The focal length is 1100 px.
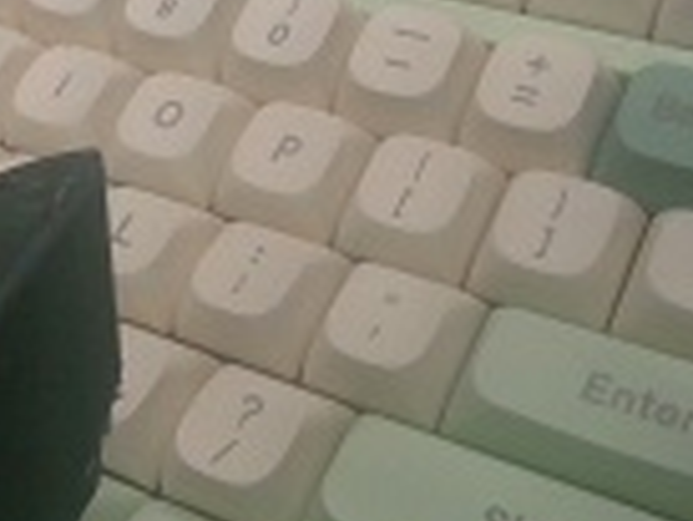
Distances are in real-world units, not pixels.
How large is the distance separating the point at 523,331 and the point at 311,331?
26 mm

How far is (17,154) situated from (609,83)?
0.085 meters

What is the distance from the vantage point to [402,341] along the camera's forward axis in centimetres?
12.8

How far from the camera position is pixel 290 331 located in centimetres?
13.4

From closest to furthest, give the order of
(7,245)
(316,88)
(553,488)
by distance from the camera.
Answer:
(7,245) → (553,488) → (316,88)

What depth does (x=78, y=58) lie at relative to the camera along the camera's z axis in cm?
16.3

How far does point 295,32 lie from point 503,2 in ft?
0.100

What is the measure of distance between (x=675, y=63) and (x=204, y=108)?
6.3 cm

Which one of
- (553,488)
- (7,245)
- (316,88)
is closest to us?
(7,245)

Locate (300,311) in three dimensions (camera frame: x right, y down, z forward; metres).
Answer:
(-0.005, 0.006, 0.134)

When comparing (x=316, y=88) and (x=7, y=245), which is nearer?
(x=7, y=245)

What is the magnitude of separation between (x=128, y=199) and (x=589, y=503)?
7.2 centimetres

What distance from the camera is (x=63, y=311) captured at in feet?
0.278

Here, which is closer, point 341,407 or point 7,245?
point 7,245

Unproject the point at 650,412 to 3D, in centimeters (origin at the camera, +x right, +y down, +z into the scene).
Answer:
(3.3, 1.6, 11.9)

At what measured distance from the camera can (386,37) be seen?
0.496 feet

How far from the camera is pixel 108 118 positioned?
158 mm

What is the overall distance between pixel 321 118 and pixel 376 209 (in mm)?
17

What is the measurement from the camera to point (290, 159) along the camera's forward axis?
146 mm

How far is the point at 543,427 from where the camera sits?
0.120m

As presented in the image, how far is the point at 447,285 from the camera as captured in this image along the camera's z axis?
137 millimetres

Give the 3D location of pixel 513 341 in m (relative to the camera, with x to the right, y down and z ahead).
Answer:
(0.019, 0.009, 0.126)
